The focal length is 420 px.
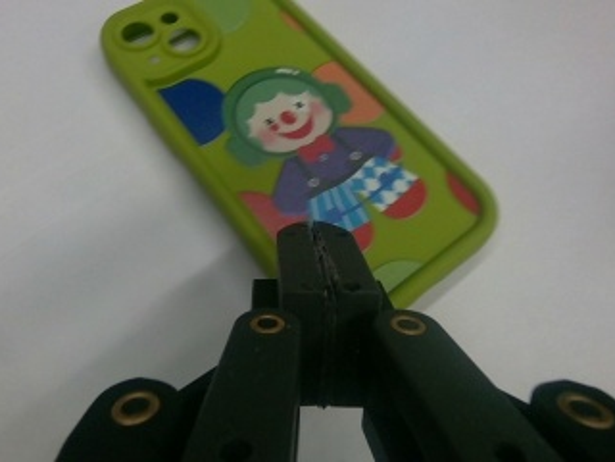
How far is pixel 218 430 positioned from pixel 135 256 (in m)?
0.095

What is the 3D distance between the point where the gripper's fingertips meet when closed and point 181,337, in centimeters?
4.7

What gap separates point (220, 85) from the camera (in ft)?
0.492

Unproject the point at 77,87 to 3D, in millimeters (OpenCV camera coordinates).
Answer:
(-90, -56, 157)

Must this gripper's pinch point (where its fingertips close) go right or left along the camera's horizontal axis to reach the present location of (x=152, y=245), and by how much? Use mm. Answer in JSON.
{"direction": "left", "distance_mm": 52}

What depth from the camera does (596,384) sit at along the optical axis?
0.434 ft

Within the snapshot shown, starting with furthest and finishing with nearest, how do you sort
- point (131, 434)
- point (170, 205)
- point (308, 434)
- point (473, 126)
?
point (473, 126)
point (170, 205)
point (308, 434)
point (131, 434)

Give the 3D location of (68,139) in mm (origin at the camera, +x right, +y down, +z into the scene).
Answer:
(-88, -34, 147)

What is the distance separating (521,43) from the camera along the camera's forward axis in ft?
0.618

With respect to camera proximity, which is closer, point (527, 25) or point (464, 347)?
point (464, 347)

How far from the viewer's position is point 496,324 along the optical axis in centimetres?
13.6

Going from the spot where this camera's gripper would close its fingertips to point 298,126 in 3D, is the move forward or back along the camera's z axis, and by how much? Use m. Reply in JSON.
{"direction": "forward", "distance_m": 0.032}

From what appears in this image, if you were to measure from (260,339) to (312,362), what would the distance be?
0.055ft

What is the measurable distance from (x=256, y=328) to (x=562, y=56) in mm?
189

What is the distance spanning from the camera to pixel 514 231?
0.150 meters

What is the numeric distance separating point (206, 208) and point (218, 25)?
7.6 centimetres

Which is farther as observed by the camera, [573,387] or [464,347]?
[464,347]

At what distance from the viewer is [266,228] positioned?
0.129 metres

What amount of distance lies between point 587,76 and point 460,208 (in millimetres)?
101

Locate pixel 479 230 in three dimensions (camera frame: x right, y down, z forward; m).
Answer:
(0.053, 0.000, 0.135)

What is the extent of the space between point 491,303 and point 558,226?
4.1cm

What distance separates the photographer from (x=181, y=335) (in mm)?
124

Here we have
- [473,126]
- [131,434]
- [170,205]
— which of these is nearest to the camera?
[131,434]

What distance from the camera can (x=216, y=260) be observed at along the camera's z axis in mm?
134

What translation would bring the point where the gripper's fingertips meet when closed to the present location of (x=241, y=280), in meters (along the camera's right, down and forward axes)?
(-0.022, 0.008, 0.019)

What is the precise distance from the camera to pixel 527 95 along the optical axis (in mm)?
176

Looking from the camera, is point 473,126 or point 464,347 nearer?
point 464,347
